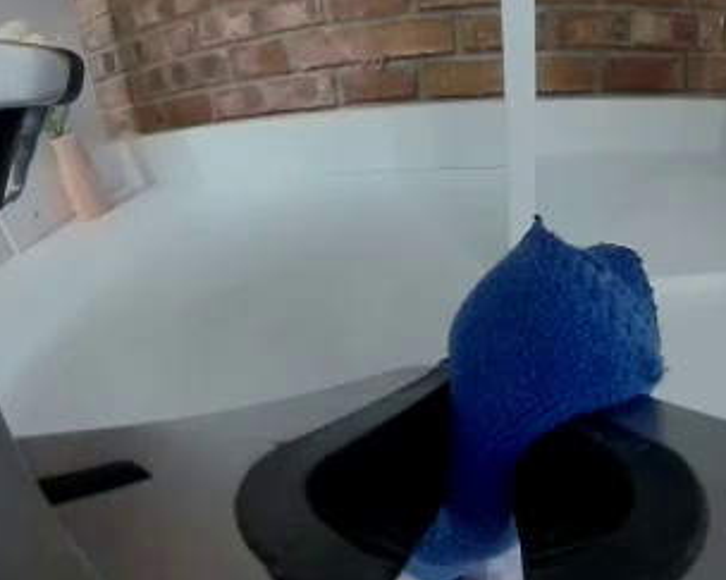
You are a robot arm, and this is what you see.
From this vantage point, how far off is the cloth at (550, 337) (centimeters)?
7.3 centimeters

Compare the depth of the spot at (600, 318) and the spot at (631, 89). Which is farther?
The spot at (631, 89)

is the spot at (216, 137) nearer to camera compared to the spot at (443, 309)
(Y/N)
N

From this vantage point, how far off is the spot at (631, 378) (centimeters)?
6.7 centimeters

Tell me the distance from the viewpoint to the spot at (464, 68). Give it in centimeters.
40.2 centimeters

The spot at (638, 304) is how far from the camera (centimeters)?
6.7 centimeters

